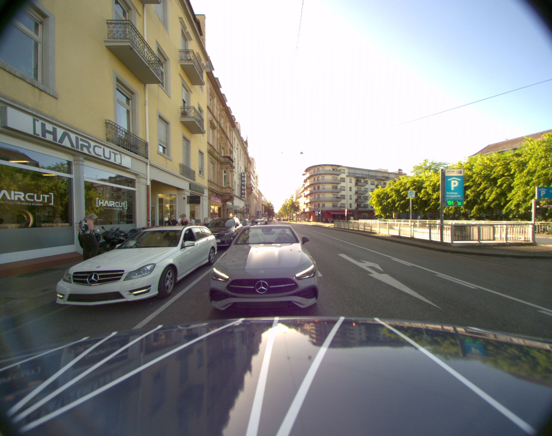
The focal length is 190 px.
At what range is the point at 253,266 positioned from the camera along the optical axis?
10.5 feet

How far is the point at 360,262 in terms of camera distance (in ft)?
23.1

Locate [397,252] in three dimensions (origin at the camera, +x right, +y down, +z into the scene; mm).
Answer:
(5635, 1528, 9067)

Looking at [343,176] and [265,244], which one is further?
[343,176]

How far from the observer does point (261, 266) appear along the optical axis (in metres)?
3.20

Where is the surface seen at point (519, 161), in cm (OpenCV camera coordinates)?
(1942, -470, 1556)

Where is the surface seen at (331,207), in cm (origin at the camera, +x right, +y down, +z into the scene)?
(1677, -396, 5996)

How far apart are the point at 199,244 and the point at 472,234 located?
491 inches

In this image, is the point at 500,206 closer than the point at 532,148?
No

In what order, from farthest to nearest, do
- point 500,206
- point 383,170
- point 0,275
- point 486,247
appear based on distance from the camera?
point 383,170, point 500,206, point 486,247, point 0,275

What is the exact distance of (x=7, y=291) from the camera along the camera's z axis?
14.2ft

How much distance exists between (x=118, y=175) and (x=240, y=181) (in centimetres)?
2854

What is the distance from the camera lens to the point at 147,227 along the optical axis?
393 inches

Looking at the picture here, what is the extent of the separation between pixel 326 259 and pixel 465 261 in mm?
5305

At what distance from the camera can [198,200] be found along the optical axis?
14.7m

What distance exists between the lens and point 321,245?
11434 millimetres

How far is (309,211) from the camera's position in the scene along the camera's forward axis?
69.7 metres

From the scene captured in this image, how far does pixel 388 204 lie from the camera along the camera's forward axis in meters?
30.9

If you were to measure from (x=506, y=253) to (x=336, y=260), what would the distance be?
7352mm

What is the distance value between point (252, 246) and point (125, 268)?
9.11ft

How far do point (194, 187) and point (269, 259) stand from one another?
14.3m

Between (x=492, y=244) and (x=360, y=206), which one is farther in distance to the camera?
(x=360, y=206)

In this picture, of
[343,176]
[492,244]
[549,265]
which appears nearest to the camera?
[549,265]
